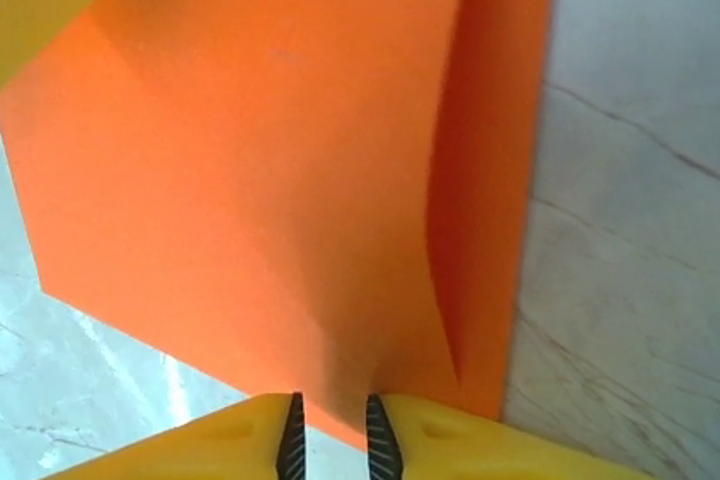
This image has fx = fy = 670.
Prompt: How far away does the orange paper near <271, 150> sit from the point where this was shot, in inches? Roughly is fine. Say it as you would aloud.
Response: three inches

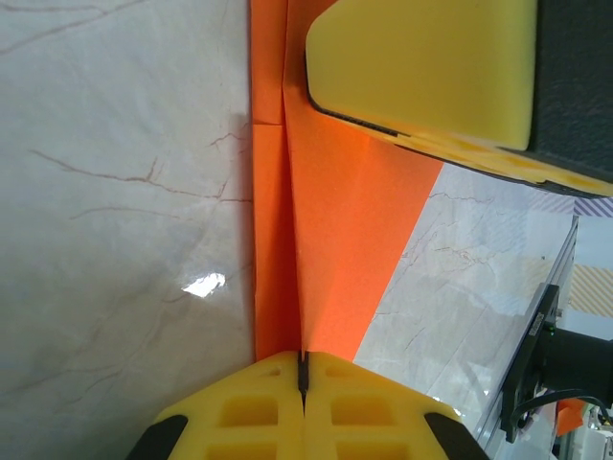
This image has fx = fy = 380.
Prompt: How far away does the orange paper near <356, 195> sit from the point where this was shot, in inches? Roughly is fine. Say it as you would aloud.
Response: four inches

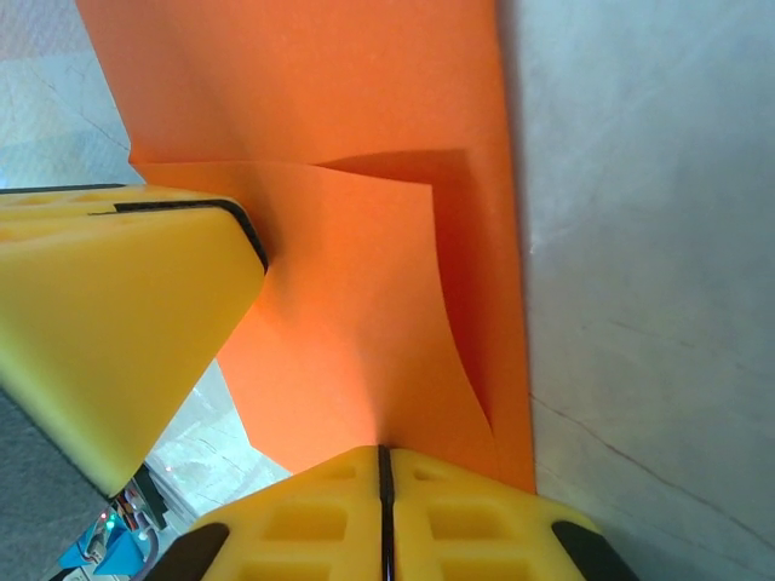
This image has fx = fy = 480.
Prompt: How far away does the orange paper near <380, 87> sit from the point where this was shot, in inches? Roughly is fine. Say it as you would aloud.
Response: two inches

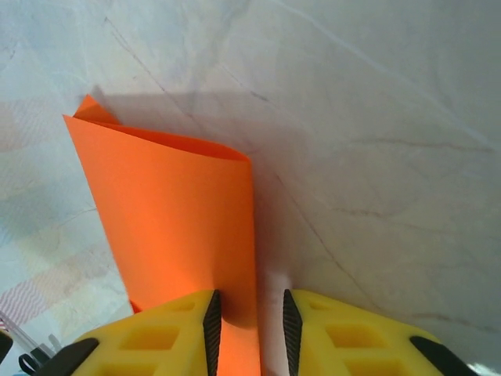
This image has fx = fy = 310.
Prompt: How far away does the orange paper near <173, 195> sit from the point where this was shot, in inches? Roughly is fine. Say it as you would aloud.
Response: four inches

